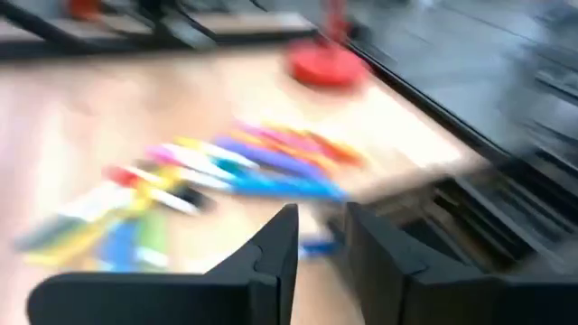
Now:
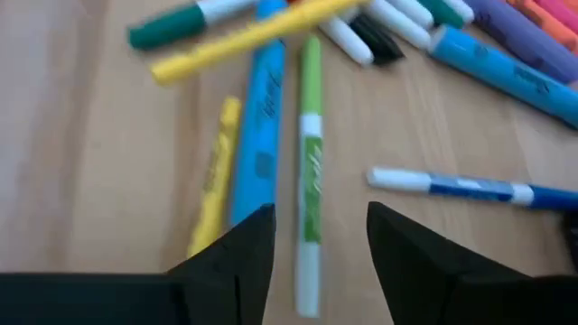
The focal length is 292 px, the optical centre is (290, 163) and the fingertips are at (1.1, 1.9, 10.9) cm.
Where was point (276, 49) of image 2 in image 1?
[133, 226]
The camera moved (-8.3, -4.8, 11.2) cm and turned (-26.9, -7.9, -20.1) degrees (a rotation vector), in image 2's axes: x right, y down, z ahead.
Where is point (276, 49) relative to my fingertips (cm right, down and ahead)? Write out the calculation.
In image 1: (133, 226)
Lens distortion: small
Corrected for the turn = (133, 226) rotated by (26.9, 7.9, 20.1) degrees = (187, 38)
Shift in x = 187 - 276 = -89 px
Pixels from centre = 187 - 290 = -103 px
Depth = (focal length * move right - pixels from centre * move ahead) / shift = (292 * (-8.3) - (-103) * 11.2) / (-89) = (-2423.6 - (-1153.6)) / (-89) = -1270 / (-89) = 14.3 cm
Right of the camera = (x - centre x) * depth / focal length = (276 - 290) * 14.3 / 292 = -0.7 cm
Down from the camera = (y - centre y) * depth / focal length = (49 - 163) * 14.3 / 292 = -5.6 cm
Offset = (right, down, depth) - fingertips = (-0.7, -5.6, 14.3) - (1.1, 1.9, 10.9) = (-1.8, -7.5, 3.4) cm
If I closed now, would that point be between the fingertips? no
